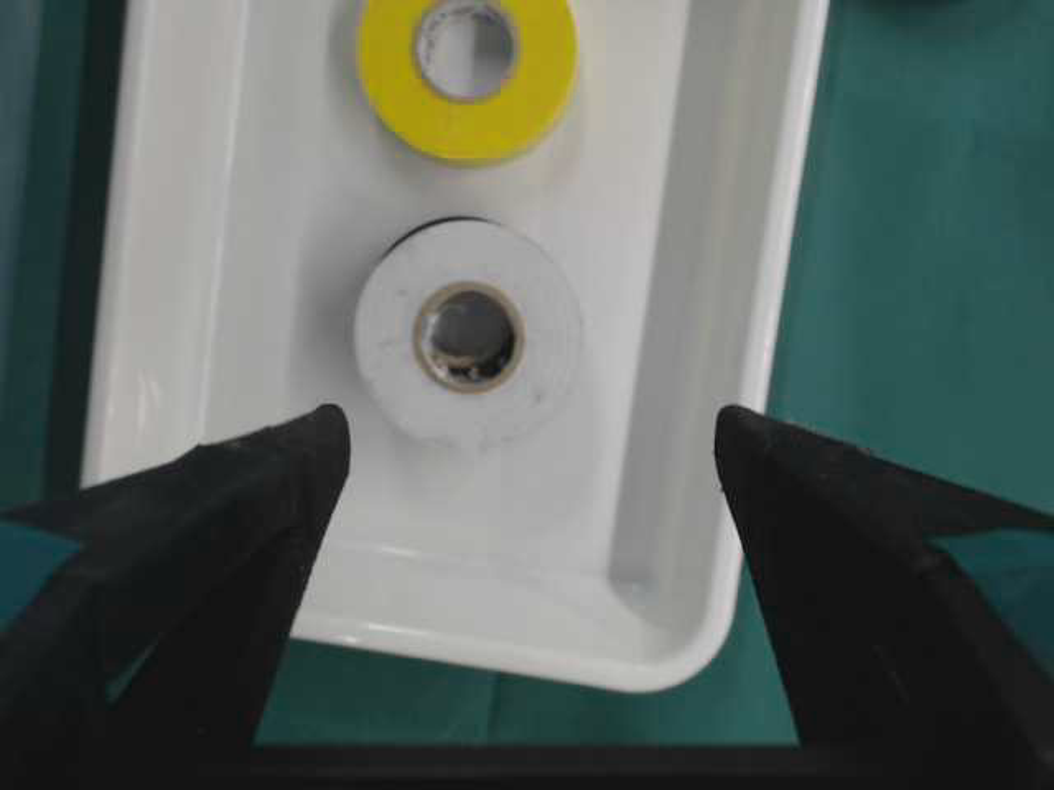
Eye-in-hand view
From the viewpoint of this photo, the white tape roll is 36.3 cm away.
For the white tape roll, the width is 7.4 cm.
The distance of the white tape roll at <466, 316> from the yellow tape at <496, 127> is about 6.5 cm.
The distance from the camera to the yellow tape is 35.6 cm.
